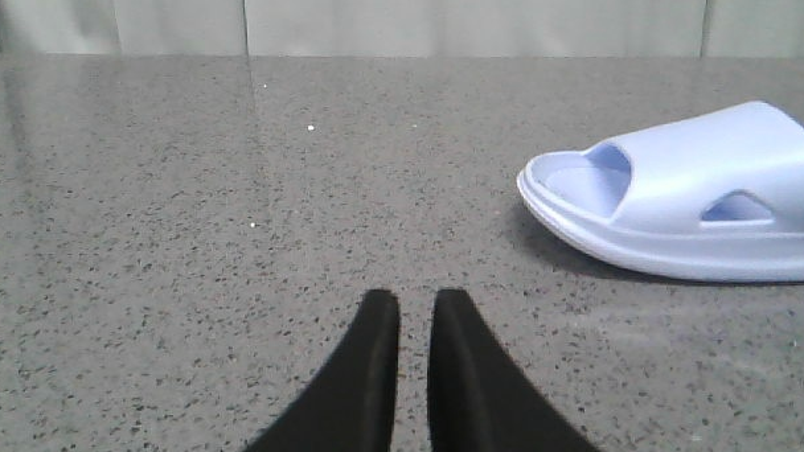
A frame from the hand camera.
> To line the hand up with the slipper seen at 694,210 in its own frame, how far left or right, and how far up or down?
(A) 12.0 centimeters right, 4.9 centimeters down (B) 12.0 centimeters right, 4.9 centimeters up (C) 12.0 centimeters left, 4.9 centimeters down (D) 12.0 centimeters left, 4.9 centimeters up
A
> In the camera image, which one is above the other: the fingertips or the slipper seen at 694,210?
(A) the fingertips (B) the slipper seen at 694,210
B
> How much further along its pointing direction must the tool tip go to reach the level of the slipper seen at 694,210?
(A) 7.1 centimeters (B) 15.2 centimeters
B
